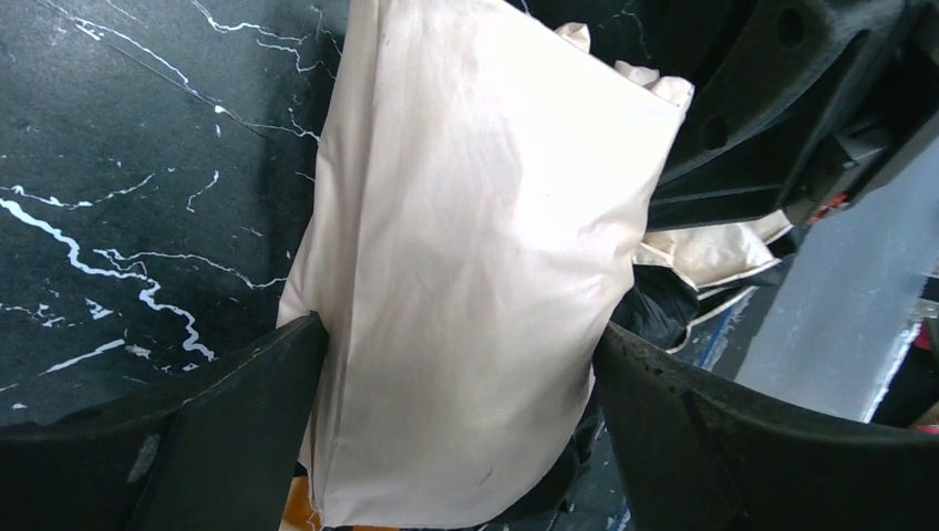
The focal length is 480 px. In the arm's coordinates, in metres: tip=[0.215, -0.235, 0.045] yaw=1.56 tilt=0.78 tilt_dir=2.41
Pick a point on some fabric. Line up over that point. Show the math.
Fabric: at (497, 143)
Going straight down, the gripper lands at: (453, 327)
Offset right in the picture ~ -0.011 m, after correcting for the viewing angle (in raw pixels, the point is right of the landing spot)
Offset up in the picture ~ 0.058 m
Picture right, in the arm's axes = (cos(yaw), sin(yaw)) = (cos(1.56), sin(1.56)) = (0.011, 1.000)
Picture up, in the arm's axes = (-sin(yaw), cos(yaw)) = (-1.000, 0.011)
Move = offset right * picture right + offset up * picture up = -0.011 * (0.011, 1.000) + 0.058 * (-1.000, 0.011) = (-0.058, -0.010) m
Target = tip + move = (0.215, -0.235) + (-0.058, -0.010) = (0.157, -0.245) m
Length of the move = sqrt((-0.058)**2 + (-0.010)**2) = 0.059 m
Lined up before the move (within 0.02 m)? 0.059 >= 0.02, so no
